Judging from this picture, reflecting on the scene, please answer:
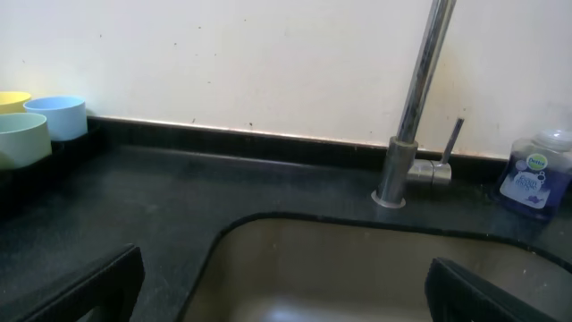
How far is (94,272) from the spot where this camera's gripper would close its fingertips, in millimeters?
55

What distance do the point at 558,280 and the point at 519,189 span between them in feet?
0.405

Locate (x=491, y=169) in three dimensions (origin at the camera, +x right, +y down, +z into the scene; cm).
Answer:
(32.2, 0.8, 45.5)

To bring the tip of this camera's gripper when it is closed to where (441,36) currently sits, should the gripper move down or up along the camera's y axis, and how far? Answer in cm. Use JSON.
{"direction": "up", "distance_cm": 17.5}

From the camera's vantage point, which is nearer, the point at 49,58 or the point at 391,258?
the point at 391,258

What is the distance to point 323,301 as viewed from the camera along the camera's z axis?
0.343 metres

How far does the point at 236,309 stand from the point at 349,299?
135mm

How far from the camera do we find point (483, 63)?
416mm

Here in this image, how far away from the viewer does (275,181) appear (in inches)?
16.59

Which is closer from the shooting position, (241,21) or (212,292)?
(212,292)

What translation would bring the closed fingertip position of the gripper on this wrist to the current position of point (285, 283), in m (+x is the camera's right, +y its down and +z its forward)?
(-0.001, 0.116, 0.256)

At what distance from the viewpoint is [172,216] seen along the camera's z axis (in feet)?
1.131

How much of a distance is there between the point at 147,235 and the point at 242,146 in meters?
0.206

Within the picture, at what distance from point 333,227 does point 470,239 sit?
6.53 inches

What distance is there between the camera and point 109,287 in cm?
7.9

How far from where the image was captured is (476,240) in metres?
0.352

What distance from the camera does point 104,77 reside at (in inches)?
18.14

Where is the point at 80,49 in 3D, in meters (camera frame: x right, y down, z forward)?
(-0.317, -0.177, 0.445)

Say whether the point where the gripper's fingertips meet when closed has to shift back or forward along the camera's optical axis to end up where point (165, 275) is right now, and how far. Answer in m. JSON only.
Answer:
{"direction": "forward", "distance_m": 0.175}

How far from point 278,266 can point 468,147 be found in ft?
1.176

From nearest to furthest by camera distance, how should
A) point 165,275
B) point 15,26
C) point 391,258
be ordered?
1. point 165,275
2. point 391,258
3. point 15,26

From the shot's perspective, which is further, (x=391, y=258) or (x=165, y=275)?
(x=391, y=258)

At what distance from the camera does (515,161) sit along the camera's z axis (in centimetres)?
40.3

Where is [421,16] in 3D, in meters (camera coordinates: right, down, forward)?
(0.185, -0.203, 0.398)

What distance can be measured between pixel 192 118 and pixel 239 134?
0.085 metres

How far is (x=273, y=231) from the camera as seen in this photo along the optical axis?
35.5cm

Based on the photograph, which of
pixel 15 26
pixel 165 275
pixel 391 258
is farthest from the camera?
pixel 15 26
